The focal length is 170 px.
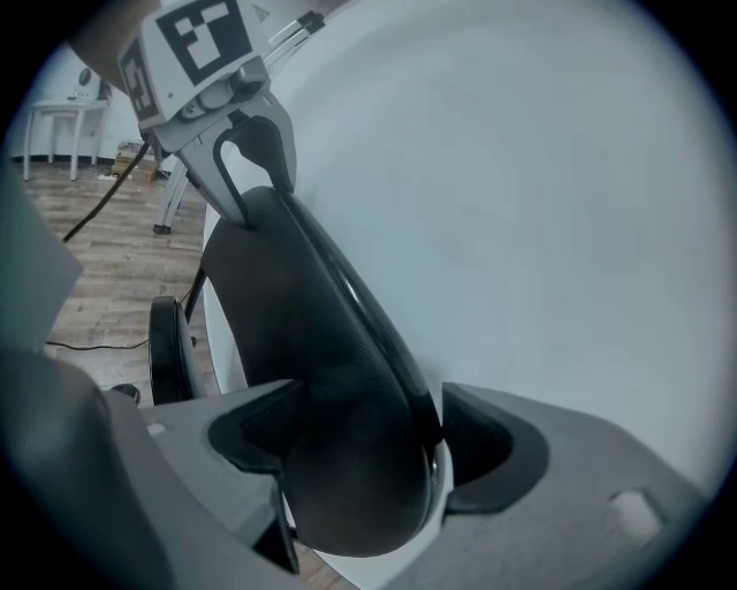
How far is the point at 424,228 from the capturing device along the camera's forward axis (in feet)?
0.44

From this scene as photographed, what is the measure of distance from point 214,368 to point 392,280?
15.12 inches

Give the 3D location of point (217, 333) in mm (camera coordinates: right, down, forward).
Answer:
(-282, 69, 255)

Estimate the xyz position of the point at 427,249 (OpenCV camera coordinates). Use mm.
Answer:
(46, -37, 133)

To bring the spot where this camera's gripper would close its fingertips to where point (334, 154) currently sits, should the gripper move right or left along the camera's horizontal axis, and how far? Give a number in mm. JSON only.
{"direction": "left", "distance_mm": 34}

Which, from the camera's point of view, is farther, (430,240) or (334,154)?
(334,154)

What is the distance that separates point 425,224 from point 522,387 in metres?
0.16

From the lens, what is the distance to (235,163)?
27.0 cm

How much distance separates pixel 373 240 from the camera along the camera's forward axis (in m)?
0.15

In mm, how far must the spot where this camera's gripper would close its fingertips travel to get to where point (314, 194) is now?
186

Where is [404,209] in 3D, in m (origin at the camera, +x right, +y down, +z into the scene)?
(0.030, -0.076, 0.140)

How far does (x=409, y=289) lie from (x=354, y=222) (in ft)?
0.26

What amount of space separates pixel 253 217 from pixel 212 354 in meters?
0.30

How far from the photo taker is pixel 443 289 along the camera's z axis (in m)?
0.13

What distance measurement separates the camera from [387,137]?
0.15 metres

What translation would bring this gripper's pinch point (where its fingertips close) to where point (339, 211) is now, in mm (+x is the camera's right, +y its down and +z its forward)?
(-24, -137, 54)

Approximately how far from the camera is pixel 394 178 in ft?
0.47

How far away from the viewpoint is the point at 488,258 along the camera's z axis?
11.8cm

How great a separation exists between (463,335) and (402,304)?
5.3cm

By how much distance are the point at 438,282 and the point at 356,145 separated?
17.4 centimetres

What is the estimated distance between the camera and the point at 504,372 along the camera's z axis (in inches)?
4.34

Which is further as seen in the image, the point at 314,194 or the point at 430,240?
the point at 314,194

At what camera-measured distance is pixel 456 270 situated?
4.94 inches
